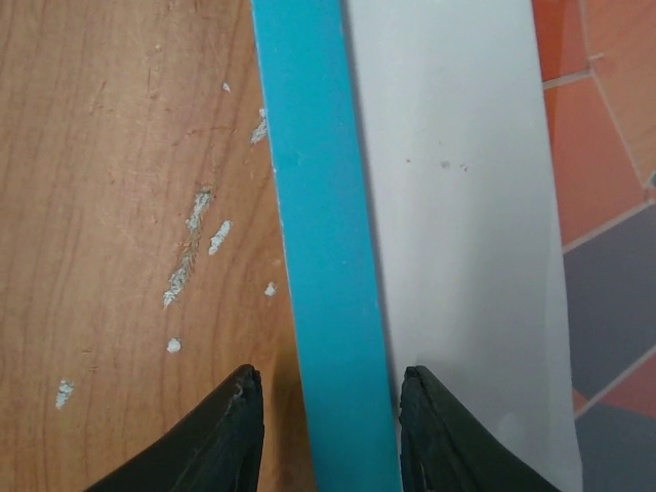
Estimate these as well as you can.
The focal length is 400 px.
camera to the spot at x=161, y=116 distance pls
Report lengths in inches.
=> 4.2
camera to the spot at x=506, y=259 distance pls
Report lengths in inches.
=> 4.2
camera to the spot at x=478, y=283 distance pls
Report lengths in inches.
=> 4.2
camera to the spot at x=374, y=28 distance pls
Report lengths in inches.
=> 4.1
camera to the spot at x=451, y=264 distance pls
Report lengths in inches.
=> 4.2
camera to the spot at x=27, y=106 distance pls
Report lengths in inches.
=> 4.1
